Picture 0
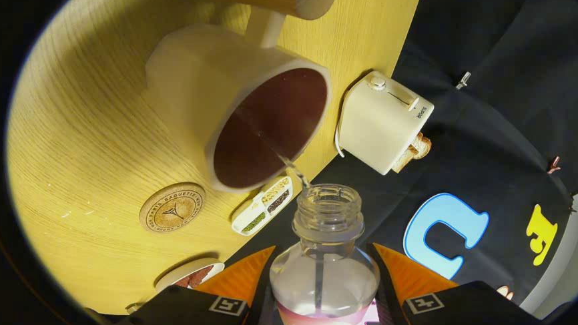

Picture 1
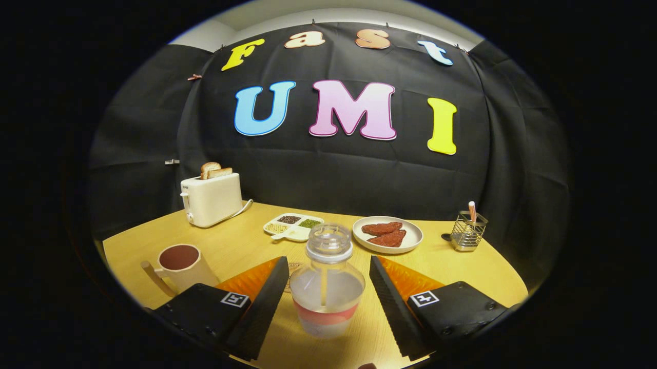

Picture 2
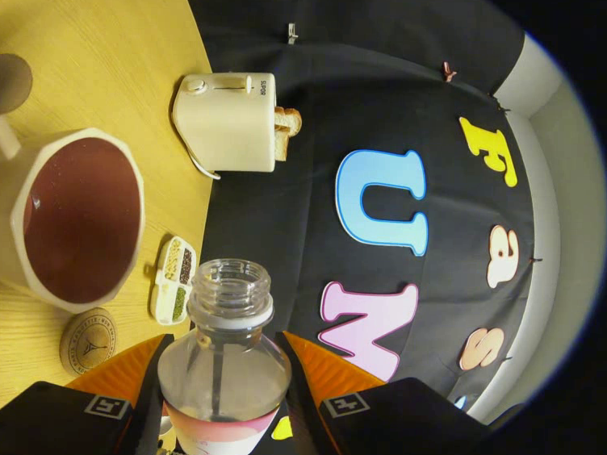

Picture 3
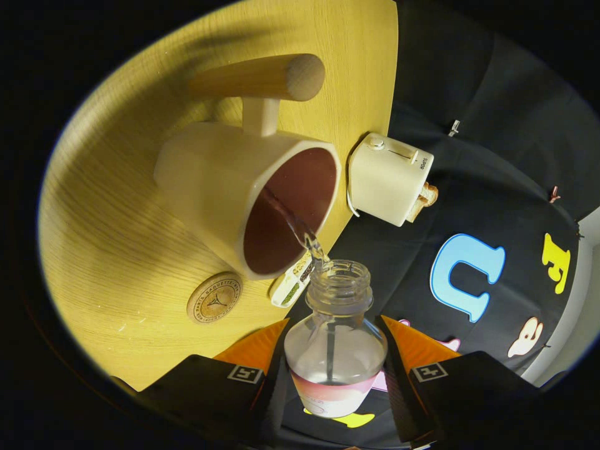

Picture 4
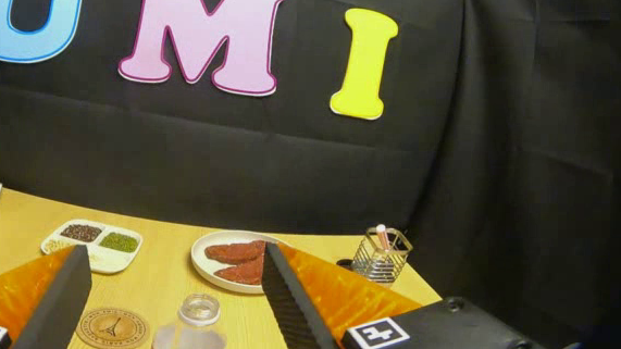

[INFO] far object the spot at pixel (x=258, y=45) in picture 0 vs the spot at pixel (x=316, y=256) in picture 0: spot at pixel (x=316, y=256) in picture 0
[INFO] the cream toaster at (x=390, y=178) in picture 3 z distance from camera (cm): 34.5
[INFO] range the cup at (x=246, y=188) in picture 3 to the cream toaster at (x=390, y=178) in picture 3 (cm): 35.4
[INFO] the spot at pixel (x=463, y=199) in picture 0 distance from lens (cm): 56.5
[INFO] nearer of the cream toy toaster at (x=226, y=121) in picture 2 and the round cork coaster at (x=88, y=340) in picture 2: round cork coaster
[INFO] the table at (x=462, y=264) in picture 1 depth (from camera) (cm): 28.9
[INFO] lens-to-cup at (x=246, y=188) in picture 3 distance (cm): 5.4
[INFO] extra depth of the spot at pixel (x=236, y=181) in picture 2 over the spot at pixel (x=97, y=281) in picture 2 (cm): 58.1
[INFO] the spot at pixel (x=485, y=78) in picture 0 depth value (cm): 59.0
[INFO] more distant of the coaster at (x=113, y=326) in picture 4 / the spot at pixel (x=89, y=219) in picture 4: spot at pixel (x=89, y=219) in picture 4
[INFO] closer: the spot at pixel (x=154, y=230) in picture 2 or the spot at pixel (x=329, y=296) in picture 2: spot at pixel (x=154, y=230) in picture 2
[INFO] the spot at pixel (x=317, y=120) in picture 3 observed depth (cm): 24.3
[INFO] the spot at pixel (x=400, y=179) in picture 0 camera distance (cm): 62.8
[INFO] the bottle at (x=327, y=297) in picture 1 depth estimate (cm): 11.2
